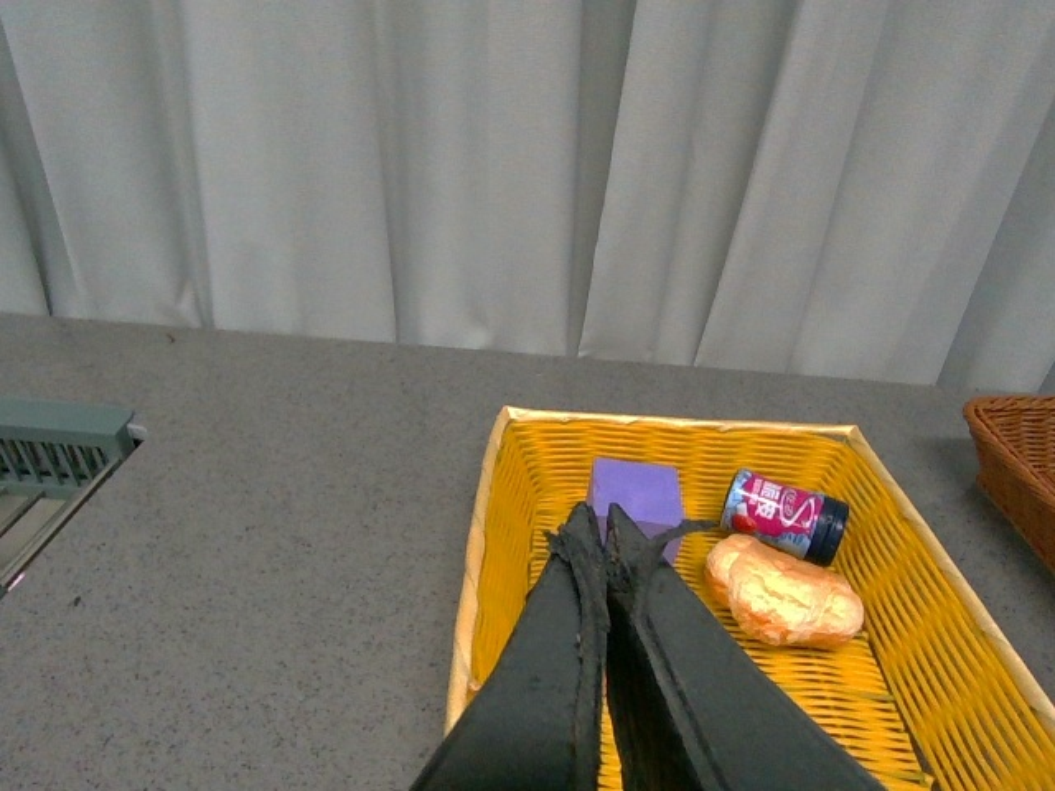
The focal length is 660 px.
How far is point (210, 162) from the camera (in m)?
0.63
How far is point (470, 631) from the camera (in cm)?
33.6
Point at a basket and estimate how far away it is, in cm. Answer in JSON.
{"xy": [928, 696], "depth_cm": 37.1}
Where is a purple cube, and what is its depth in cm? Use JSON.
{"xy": [647, 490], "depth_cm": 43.7}
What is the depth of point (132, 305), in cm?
72.3
